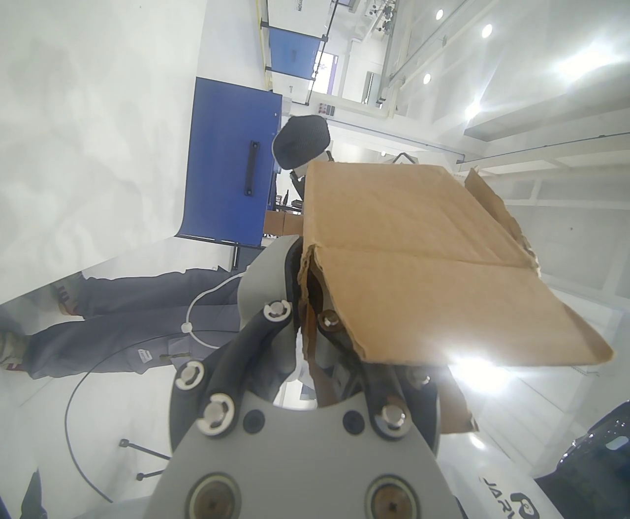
Tell me the distance between the camera and pixel (375, 107).
A. 144.1 cm
B. 559.8 cm
C. 356.1 cm
D. 226.5 cm
B

Next: pixel (422, 97) or pixel (413, 375), which is closer to the camera?
A. pixel (413, 375)
B. pixel (422, 97)
A

How much depth separates pixel (398, 339) from pixel (132, 198)?
A. 27.1 cm
B. 17.2 cm
A

At what distance from the camera does pixel (251, 347) appear?
A. 13.5 cm
B. 7.8 cm
B

